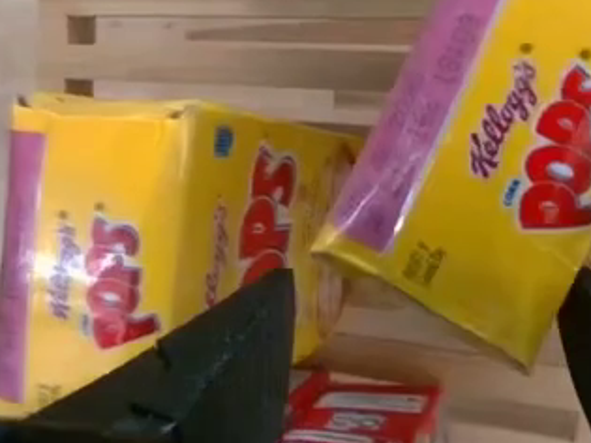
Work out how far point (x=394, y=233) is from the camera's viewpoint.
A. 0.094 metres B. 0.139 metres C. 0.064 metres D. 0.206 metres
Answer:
A
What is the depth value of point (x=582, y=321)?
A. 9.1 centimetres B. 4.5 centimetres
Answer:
A
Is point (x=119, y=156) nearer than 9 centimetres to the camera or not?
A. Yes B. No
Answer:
B
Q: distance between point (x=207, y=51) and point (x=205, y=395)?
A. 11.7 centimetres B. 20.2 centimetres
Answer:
B
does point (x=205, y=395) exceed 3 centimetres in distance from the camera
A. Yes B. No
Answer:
A
